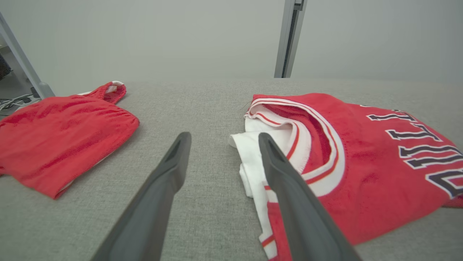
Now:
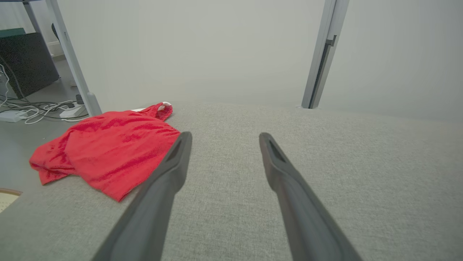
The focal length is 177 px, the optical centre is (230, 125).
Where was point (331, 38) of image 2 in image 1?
[299, 2]
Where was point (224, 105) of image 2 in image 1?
[187, 81]
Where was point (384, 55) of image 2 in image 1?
[353, 18]
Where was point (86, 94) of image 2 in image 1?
[38, 85]
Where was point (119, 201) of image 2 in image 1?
[55, 198]
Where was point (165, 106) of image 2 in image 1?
[116, 86]
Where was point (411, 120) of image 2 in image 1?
[379, 81]
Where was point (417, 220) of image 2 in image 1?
hidden
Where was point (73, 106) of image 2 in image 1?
[29, 100]
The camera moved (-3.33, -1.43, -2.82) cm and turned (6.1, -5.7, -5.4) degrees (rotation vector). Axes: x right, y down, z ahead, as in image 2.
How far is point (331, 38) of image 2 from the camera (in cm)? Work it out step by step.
Same point in image 1: (299, 2)
Lens distortion: small
Corrected for the turn = (299, 2) rotated by (-6.1, 5.7, 5.4) degrees = (325, 31)
Disparity in y = 31 - 38 = -7 px, too small to triangulate
Depth by eye ≈ 58.0 cm
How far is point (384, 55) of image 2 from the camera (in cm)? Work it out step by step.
Same point in image 1: (353, 18)
Lens distortion: too large to triangulate
Depth by eye ≈ 56.9 cm
